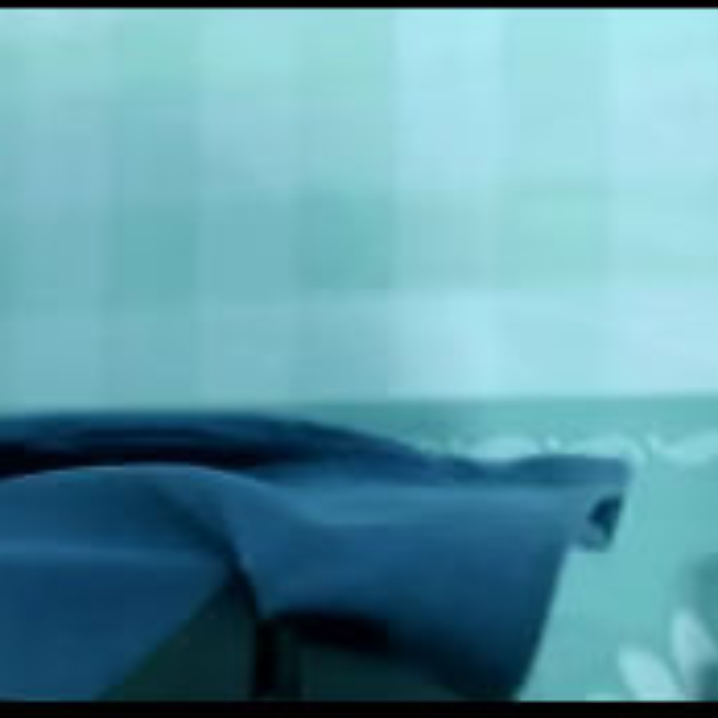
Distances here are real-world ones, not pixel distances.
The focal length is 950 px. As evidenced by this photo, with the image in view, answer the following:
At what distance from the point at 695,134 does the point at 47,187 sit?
262mm

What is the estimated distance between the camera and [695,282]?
0.370 meters

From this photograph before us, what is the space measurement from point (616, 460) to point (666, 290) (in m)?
0.066

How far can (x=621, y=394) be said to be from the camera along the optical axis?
0.367 m

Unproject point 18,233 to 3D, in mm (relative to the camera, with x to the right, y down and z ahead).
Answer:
(-148, -55, 402)

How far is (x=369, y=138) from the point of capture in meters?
0.392

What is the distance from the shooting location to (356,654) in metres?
0.146

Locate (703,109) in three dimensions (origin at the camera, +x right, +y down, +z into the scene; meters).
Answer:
(0.128, -0.093, 0.377)

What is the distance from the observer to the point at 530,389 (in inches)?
14.61

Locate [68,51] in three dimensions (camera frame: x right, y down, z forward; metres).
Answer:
(-0.127, -0.135, 0.410)

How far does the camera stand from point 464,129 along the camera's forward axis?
38.8 cm

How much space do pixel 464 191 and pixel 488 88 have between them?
0.140 feet

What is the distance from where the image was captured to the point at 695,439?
0.363 meters

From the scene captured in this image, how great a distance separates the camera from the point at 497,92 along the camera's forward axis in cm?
38.8

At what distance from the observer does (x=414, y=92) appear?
39.3 centimetres

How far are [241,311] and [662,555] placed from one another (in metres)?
0.186

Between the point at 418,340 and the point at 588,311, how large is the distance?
6.4 centimetres

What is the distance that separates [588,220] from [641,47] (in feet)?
0.227
